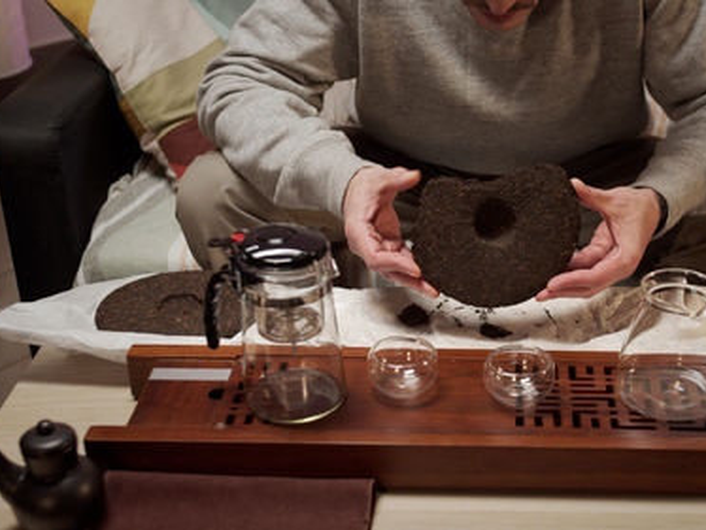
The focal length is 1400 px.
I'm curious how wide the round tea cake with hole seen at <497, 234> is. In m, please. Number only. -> 0.157
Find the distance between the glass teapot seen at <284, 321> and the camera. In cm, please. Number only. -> 119.0
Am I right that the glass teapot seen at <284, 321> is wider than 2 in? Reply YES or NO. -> YES
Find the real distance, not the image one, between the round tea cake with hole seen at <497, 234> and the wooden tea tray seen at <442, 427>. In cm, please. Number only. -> 23.2
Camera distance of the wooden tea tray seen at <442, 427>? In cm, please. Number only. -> 115.9
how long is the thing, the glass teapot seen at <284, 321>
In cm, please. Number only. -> 16.8
